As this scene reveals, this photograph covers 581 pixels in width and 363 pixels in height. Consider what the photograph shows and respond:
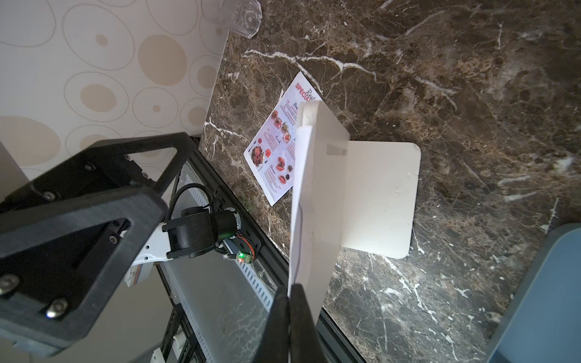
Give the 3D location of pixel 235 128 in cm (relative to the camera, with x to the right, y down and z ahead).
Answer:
(-12.7, -11.5, 48.3)

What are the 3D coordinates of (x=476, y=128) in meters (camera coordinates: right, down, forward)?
(0.209, -0.054, 0.227)

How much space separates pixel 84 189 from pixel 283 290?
16.2cm

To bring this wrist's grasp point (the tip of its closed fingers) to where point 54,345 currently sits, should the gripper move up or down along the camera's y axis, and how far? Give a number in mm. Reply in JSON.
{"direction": "down", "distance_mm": 22}

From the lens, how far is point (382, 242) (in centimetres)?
28.6

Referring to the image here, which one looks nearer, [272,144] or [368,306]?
[368,306]

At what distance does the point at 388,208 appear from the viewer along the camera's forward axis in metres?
0.28

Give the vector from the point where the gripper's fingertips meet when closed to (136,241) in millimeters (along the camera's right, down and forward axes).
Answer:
(-76, -22, 5)

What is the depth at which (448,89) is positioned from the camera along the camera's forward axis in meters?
0.24

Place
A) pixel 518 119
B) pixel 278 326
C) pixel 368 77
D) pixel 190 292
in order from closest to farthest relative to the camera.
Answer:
pixel 278 326 → pixel 518 119 → pixel 368 77 → pixel 190 292

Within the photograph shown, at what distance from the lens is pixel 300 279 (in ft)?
0.41

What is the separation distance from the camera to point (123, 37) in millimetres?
416

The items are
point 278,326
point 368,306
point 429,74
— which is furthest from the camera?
point 368,306

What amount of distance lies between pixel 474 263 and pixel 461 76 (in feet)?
0.66

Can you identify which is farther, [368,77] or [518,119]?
[368,77]

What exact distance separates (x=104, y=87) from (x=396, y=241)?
0.63 m

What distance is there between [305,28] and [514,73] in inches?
11.27

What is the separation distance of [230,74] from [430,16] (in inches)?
15.55

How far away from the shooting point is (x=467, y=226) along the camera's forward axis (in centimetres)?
23.7

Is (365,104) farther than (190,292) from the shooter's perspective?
No

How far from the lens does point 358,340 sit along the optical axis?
1.078 ft

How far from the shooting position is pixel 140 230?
10.0 centimetres

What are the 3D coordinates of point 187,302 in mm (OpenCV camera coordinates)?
(-351, 390, 698)

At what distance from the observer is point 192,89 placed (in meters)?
0.56

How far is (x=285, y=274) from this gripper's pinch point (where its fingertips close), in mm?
345

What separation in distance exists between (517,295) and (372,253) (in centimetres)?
14.5

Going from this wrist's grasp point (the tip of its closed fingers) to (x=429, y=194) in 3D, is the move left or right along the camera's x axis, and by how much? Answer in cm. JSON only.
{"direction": "right", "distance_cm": 17.7}
